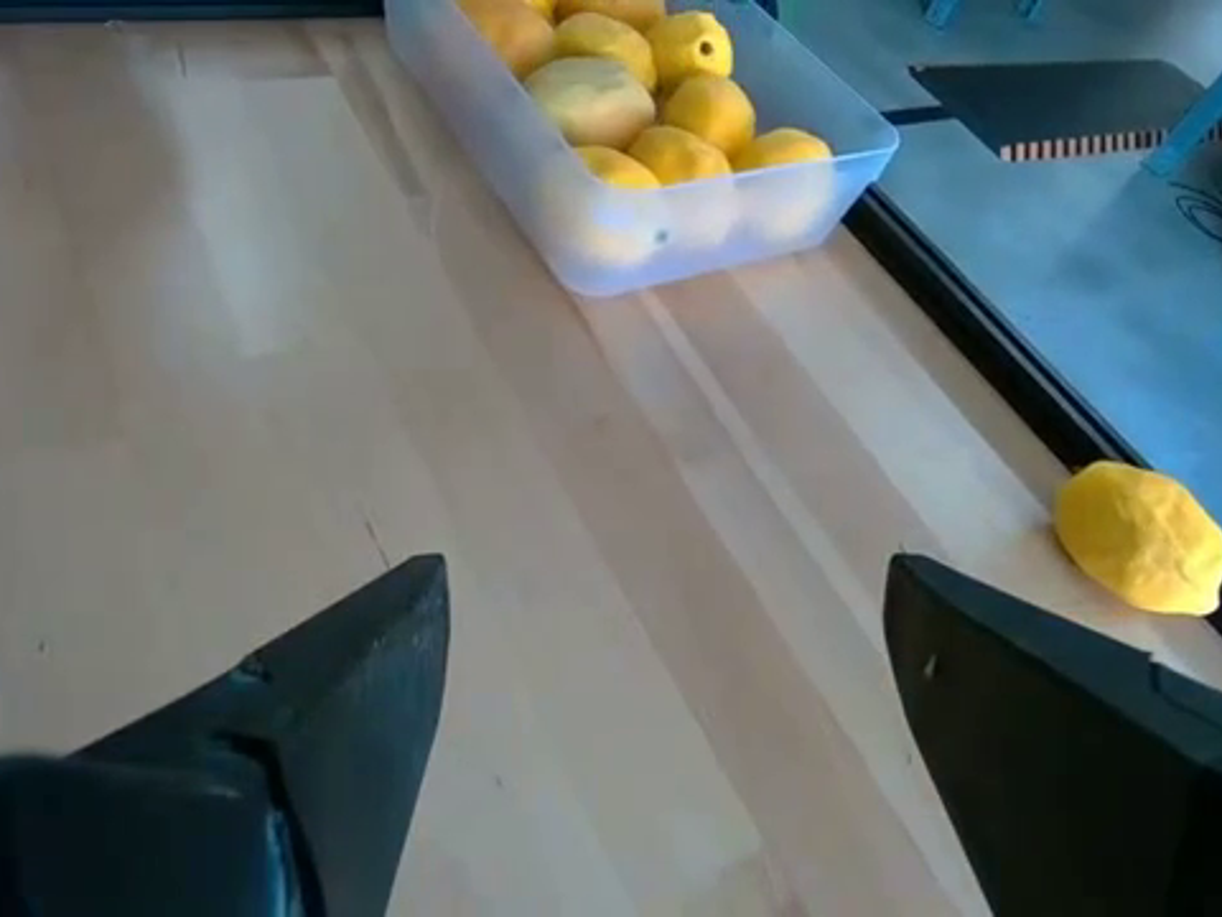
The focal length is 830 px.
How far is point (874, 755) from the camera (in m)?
0.28
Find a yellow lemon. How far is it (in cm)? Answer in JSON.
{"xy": [1139, 533], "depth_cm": 32.8}
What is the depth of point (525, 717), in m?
0.26
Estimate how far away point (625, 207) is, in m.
0.34
